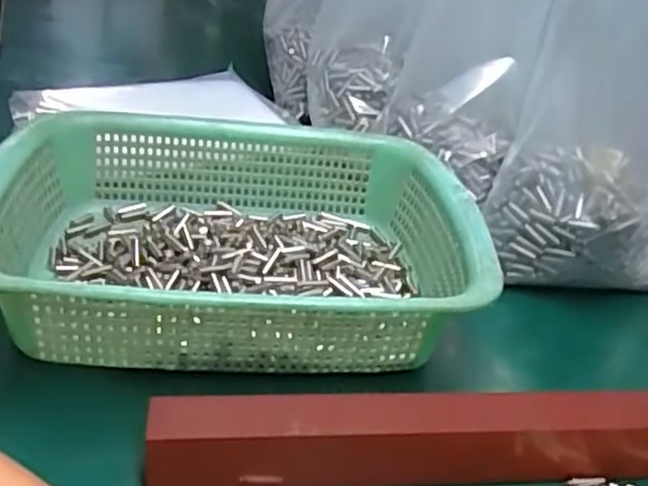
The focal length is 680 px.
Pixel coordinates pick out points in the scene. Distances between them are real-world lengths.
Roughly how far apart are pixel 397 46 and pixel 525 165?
224 millimetres

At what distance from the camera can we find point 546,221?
47.5 centimetres

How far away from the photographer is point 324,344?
1.234ft

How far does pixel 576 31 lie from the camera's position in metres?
0.515

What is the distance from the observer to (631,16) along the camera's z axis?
495 millimetres

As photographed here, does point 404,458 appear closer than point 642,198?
Yes

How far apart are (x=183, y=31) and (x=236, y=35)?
11.3cm

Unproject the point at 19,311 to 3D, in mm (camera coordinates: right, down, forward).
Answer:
(-152, 34, 341)

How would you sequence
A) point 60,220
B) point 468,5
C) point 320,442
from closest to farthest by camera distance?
point 320,442, point 60,220, point 468,5

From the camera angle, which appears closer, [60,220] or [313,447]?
[313,447]

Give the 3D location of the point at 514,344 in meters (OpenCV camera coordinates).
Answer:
(0.149, 0.079, 0.536)

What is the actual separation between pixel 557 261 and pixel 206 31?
111.5 cm

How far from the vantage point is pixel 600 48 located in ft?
1.679

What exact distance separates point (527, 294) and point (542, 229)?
0.062 meters

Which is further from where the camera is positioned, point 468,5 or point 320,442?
point 468,5

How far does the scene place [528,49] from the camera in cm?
54.5

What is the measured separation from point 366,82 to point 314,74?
0.056m

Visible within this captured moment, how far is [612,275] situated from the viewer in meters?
0.493

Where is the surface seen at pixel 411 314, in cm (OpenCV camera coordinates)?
(4.6, 3.8, 36.6)

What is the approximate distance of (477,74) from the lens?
53.6cm

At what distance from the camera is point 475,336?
21.27 inches

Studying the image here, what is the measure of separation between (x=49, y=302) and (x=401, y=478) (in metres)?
0.194

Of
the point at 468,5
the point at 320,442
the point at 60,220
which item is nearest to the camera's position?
the point at 320,442
